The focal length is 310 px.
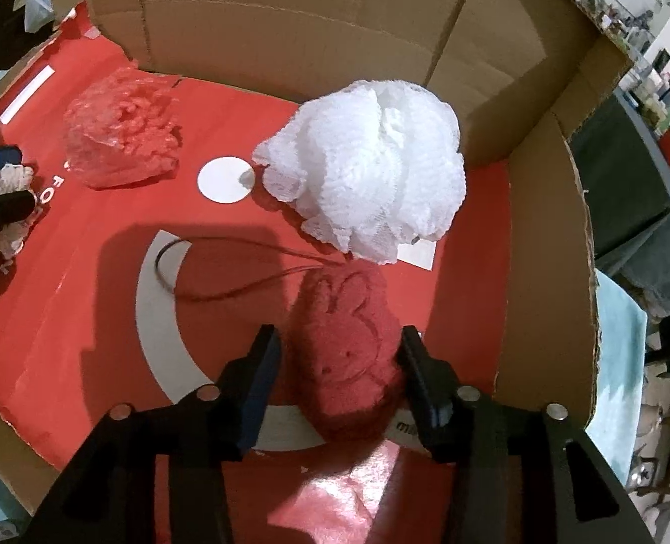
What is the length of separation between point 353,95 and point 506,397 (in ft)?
0.428

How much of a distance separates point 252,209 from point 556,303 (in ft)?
0.466

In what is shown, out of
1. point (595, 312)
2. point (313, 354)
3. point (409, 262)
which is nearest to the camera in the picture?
point (595, 312)

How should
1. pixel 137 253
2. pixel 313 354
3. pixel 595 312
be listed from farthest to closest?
pixel 137 253
pixel 313 354
pixel 595 312

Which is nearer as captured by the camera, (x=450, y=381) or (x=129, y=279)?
(x=450, y=381)

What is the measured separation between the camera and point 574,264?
3.43 inches

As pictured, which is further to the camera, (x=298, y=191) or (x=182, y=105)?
(x=182, y=105)

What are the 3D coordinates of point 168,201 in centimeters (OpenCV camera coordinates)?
(-8.7, -3.6, 14.1)

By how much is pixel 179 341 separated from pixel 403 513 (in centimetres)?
12.5

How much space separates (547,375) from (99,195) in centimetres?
22.6

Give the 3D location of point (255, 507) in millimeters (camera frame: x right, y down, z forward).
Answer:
(-33, 99, 99)

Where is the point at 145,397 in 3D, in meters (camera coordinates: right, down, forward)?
(-0.081, 0.055, 0.106)

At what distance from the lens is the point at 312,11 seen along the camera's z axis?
122 mm

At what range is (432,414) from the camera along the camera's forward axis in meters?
0.073

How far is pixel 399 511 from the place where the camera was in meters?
0.105

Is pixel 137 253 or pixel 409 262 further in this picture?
pixel 409 262

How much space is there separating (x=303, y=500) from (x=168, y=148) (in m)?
0.172

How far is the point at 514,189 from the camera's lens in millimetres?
147

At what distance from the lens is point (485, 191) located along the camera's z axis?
16.7 centimetres

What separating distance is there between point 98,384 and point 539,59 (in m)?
0.261

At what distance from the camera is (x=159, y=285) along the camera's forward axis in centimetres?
12.5

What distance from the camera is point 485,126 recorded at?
0.151 meters

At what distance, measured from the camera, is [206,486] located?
4.9cm
